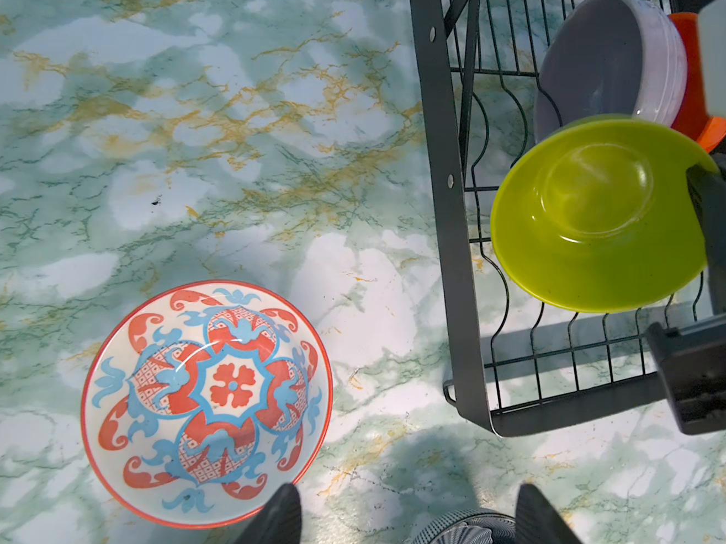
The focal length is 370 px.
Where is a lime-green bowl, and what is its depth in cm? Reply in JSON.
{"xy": [595, 229], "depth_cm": 23.5}
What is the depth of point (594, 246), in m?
0.24
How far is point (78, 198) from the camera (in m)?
0.24
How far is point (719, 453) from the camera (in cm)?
37.3
